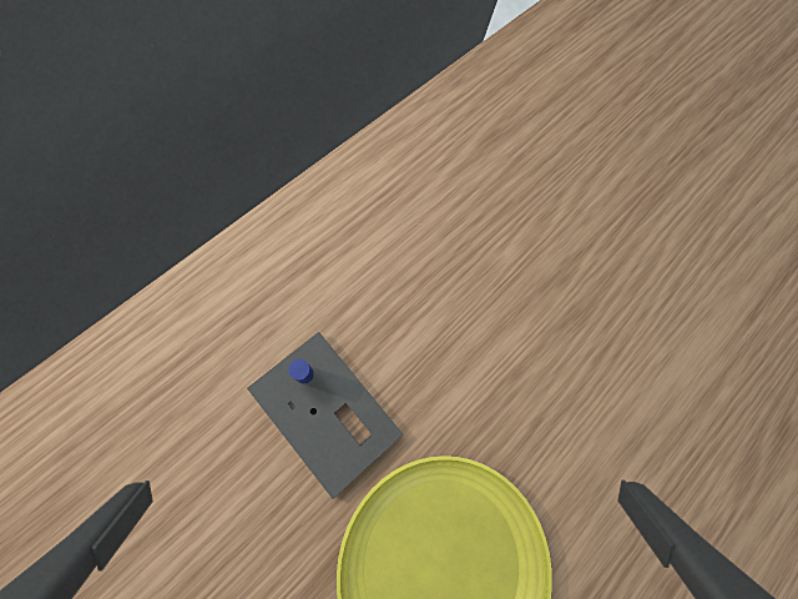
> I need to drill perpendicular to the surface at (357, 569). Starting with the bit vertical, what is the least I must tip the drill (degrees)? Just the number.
30
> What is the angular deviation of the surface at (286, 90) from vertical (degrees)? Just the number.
0
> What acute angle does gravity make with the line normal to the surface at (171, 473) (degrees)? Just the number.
0
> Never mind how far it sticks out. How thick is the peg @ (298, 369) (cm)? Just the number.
1.9
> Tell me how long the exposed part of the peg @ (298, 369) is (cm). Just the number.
4.7
